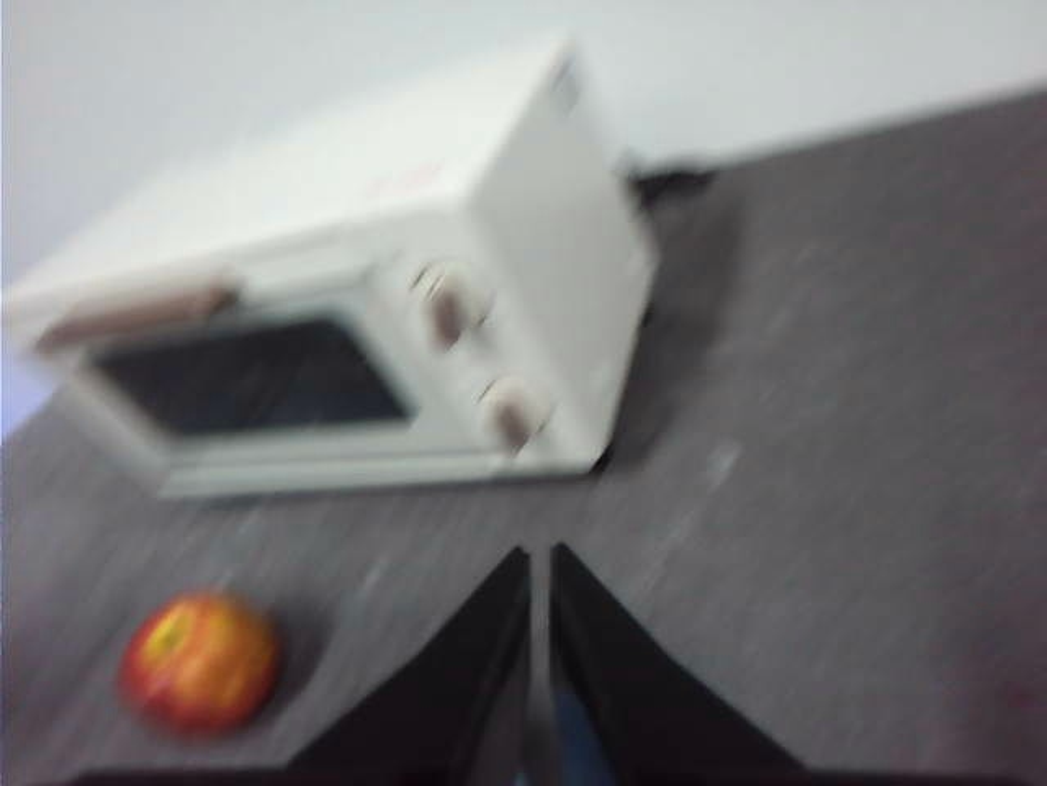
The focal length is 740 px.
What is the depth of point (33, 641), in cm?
52.2
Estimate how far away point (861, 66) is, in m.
0.616
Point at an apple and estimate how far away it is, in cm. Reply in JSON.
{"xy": [200, 659], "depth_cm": 36.9}
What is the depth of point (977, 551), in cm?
32.1
